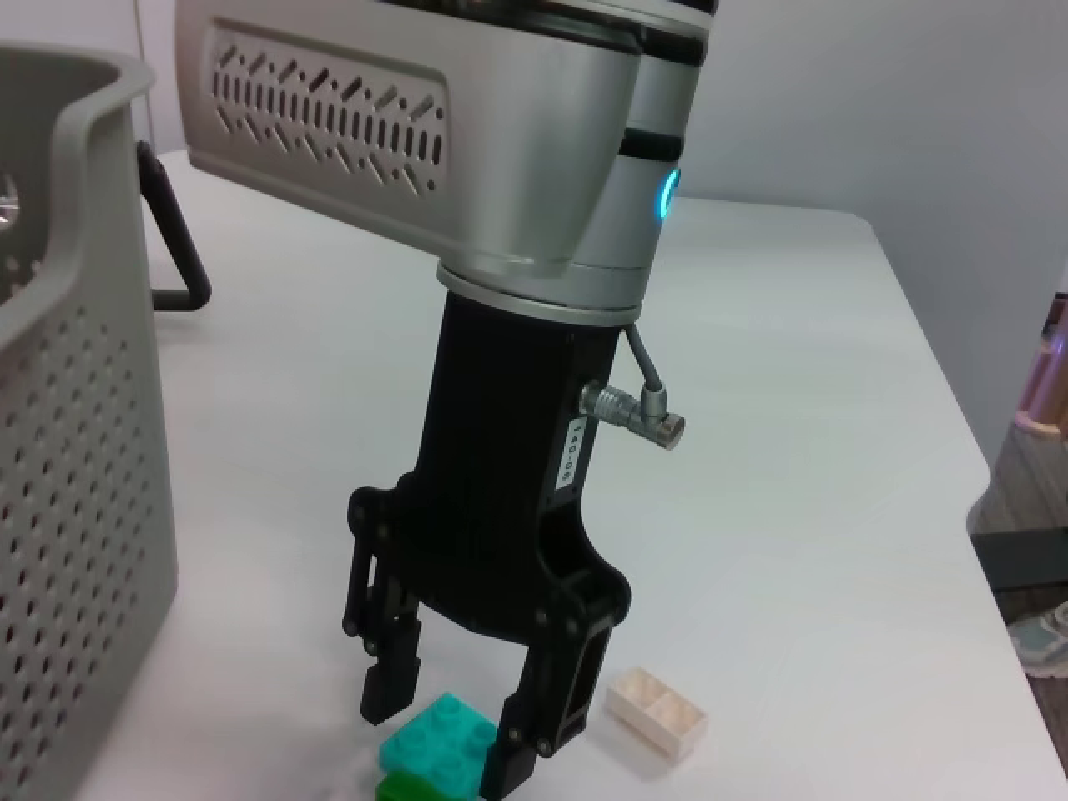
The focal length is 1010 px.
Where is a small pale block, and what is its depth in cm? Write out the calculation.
Pixel: (643, 701)
Edge pixels: (616, 680), (695, 742)
Span in pixels = √((695 - 616)² + (742 - 680)²) = 100 px
True span ≈ 3.2 cm
Depth = focal length × true span / span in pixels = 1010 × 3.2 / 100 = 32.3 cm
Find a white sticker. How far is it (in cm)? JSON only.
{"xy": [573, 446], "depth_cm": 24.5}
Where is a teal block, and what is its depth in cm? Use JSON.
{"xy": [443, 746], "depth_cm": 31.8}
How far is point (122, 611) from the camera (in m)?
0.320
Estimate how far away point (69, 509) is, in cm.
27.8
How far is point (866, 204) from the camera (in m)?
0.823
